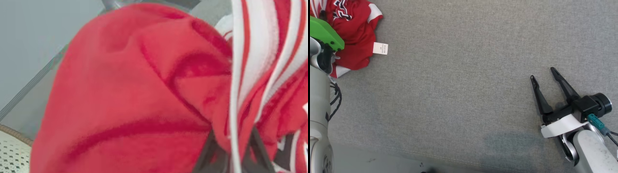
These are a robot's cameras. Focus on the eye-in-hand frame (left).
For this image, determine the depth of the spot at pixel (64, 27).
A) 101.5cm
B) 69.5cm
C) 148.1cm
B
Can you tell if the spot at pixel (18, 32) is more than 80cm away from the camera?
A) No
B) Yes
A
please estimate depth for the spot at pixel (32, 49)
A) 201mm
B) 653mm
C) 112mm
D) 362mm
B
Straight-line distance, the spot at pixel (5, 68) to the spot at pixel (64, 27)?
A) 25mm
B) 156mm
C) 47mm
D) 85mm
B
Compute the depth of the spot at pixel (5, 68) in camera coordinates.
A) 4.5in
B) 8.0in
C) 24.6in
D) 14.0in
C
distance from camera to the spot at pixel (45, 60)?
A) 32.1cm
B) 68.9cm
B
